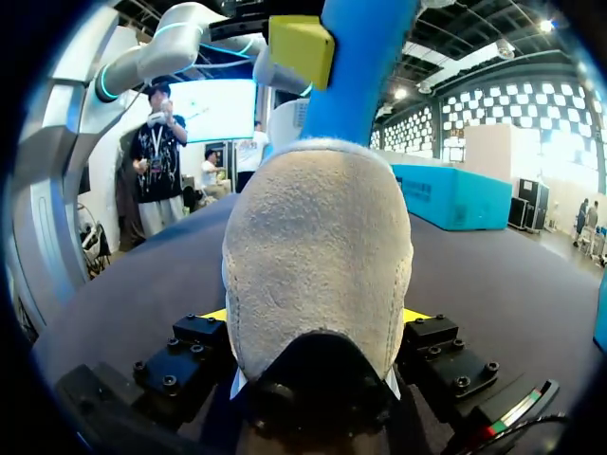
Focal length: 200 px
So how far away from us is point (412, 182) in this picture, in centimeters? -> Point (412, 182) sits about 51.9 centimeters away.
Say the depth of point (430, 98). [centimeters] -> It's about 500.4 centimeters away.
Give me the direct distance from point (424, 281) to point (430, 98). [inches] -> Straight line: 308.3 inches.
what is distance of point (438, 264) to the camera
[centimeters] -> 23.9 centimeters, roughly.
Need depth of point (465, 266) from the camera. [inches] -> Close to 8.9 inches.
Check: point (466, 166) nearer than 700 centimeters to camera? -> Yes.
